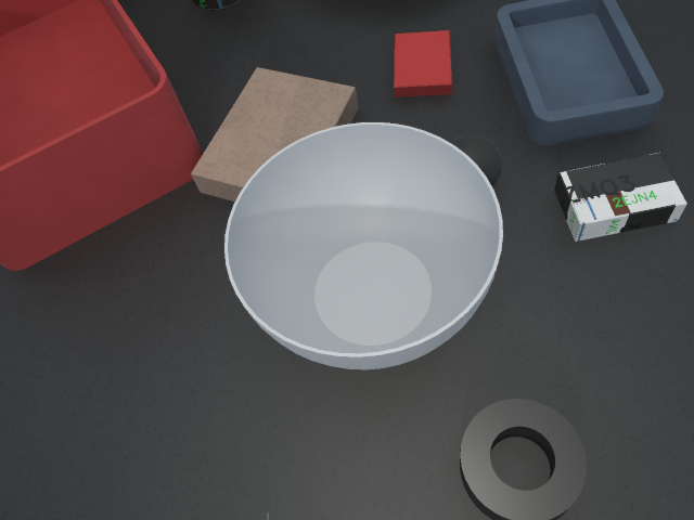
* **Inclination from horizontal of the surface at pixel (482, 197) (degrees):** 82
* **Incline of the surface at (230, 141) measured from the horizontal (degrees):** 0
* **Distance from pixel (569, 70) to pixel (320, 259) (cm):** 23.1
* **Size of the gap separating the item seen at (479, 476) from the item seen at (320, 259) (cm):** 4.1
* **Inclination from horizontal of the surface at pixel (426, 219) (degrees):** 52
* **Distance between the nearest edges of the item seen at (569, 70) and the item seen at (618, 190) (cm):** 3.6
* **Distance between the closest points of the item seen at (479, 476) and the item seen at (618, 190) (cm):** 11.5
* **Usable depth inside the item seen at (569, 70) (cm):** 1.6
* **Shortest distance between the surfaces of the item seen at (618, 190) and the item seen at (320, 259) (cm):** 6.9
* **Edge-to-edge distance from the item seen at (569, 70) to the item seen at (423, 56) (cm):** 3.5
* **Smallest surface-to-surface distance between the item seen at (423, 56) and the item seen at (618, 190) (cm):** 11.1
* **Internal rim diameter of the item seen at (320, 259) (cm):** 14.2
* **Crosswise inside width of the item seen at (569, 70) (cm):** 6.9
